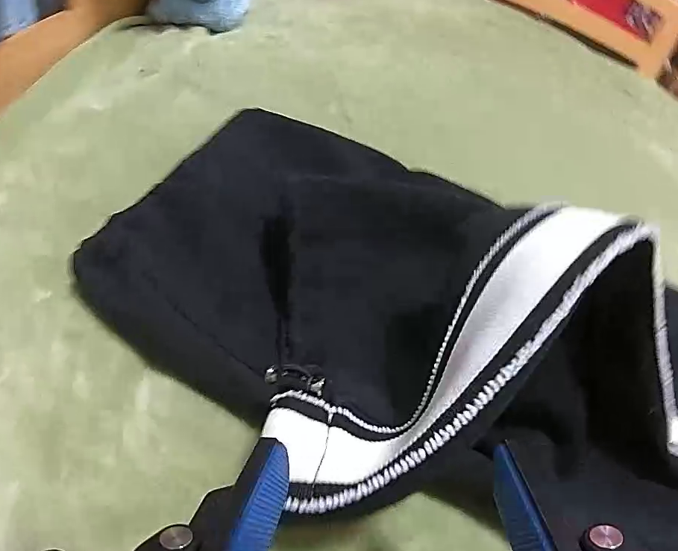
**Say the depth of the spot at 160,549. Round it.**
7 centimetres

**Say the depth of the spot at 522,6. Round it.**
94 centimetres

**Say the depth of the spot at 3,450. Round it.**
15 centimetres

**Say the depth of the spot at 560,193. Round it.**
39 centimetres

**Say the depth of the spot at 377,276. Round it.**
22 centimetres

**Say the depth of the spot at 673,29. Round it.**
80 centimetres

